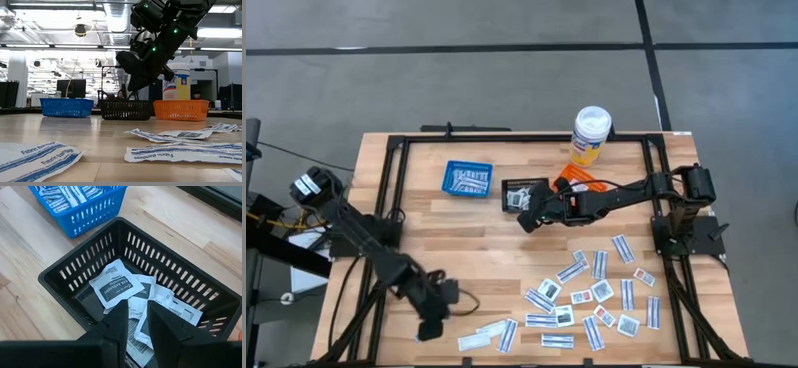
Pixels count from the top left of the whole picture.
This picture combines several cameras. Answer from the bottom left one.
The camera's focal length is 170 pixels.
From this vantage point, how far off is the black basket seen at 136,282? Measure in inches. 7.7 inches
what depth is the spot at 205,283 at
Measure in inches. 6.2 inches
Compute the depth of the spot at 231,245 in camera coordinates. Measure in inches. 9.4 inches
The spot at 229,231 — depth? Measure in inches. 10.0 inches
The spot at 185,301 and the spot at 134,195: which of them is farther from the lens? The spot at 134,195
Work out how far the spot at 86,284 is from the spot at 231,245. Measure in inches. 8.4 inches
Let me check the distance from the spot at 200,270 to the black basket seen at 136,282. Measure in inches. 2.7 inches
What depth would a depth sensor at the camera report for the spot at 200,270? Measure in inches. 6.1 inches
